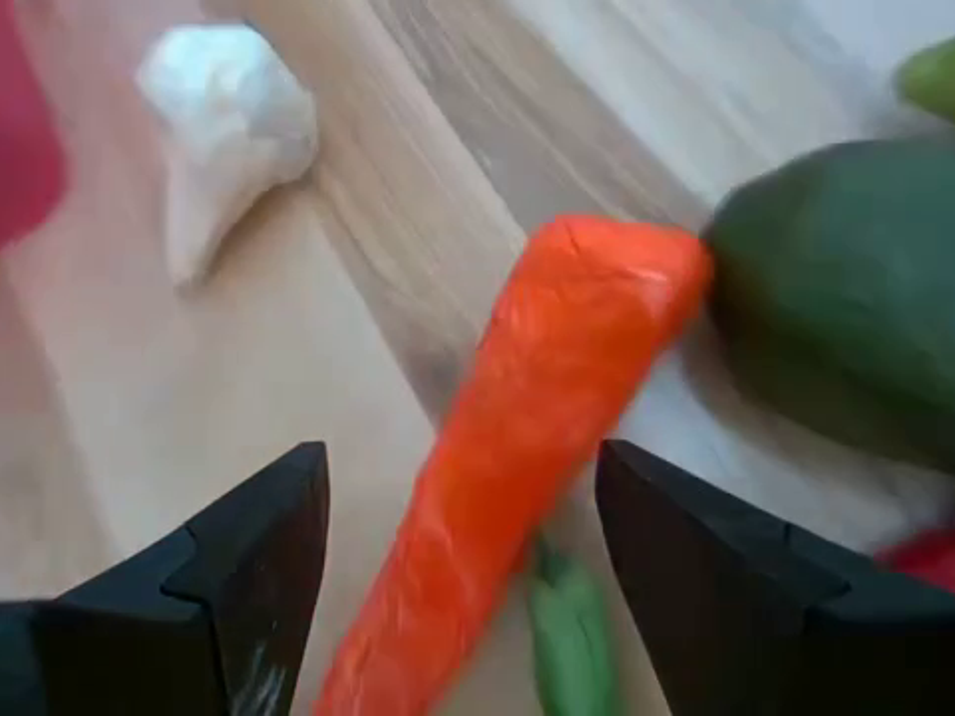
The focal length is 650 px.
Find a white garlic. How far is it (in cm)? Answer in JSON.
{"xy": [227, 120], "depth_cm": 15.1}
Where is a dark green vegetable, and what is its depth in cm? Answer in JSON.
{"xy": [874, 299], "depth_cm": 10.4}
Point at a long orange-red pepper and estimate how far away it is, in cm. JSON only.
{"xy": [526, 430], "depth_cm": 12.2}
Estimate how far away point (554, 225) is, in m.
0.13
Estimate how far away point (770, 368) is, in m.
0.12
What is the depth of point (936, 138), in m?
0.14
